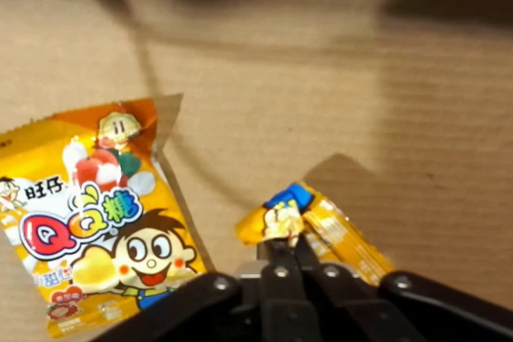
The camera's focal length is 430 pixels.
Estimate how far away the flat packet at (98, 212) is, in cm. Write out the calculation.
Actual size ≈ 7.7 cm
Edges: (11, 243), (168, 189)
Apparent size = √((168 - 11)² + (243 - 189)²) = 166 px
Depth = focal length × actual size / apparent size = 430 × 7.7 / 166 = 19.9 cm
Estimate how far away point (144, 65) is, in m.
0.210
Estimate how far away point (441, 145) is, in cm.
22.2
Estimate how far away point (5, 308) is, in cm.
23.5
